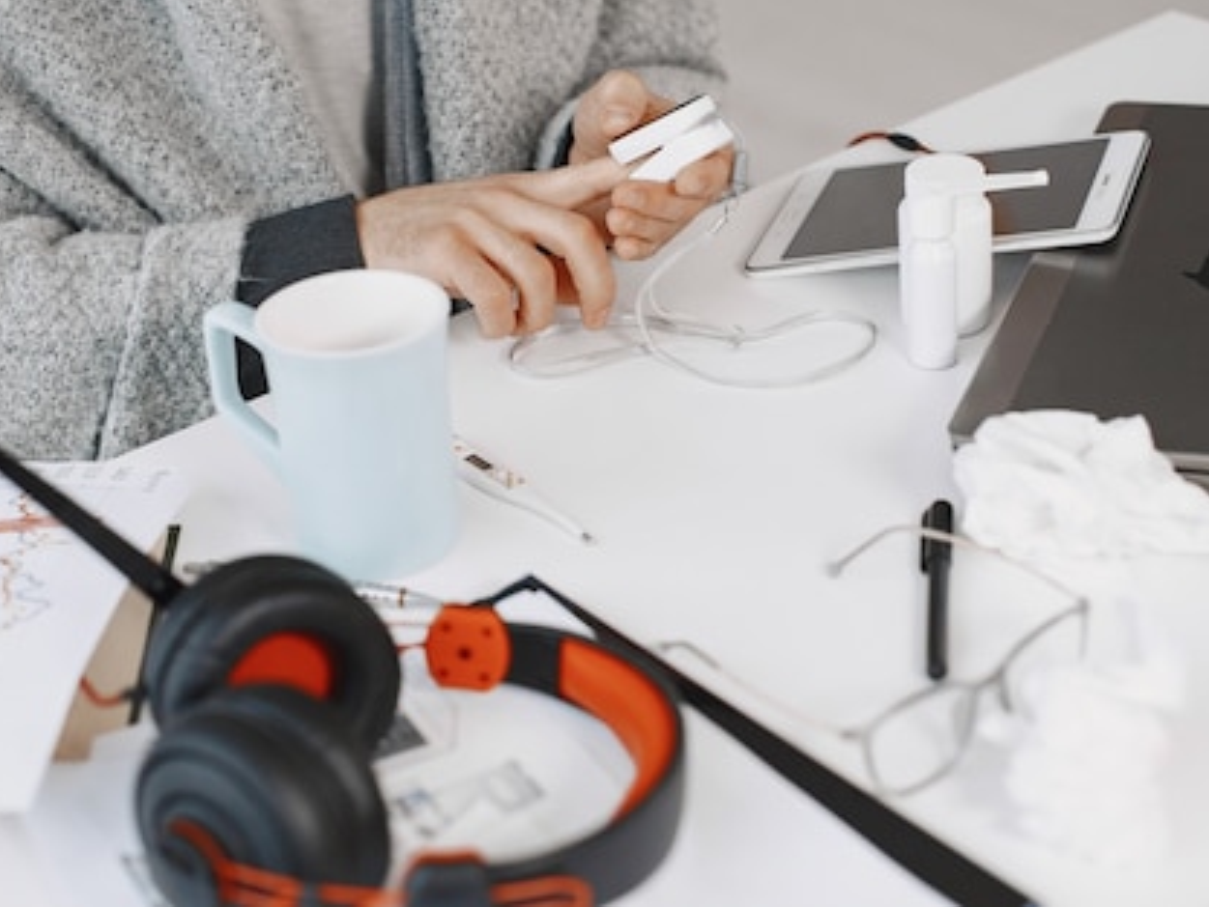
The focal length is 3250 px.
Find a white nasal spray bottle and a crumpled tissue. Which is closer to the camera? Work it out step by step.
White nasal spray bottle: pixel (949, 253), depth ≈ 147.3 cm
Crumpled tissue: pixel (1085, 491), depth ≈ 132.0 cm
Compare the depths: 132.0 < 147.3
Closer: crumpled tissue
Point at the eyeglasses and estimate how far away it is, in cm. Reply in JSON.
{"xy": [946, 702], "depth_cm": 125.7}
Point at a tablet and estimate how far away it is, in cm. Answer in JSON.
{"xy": [1019, 215], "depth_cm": 157.0}
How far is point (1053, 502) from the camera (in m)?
1.324
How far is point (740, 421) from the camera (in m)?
1.461
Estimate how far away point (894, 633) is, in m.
1.298
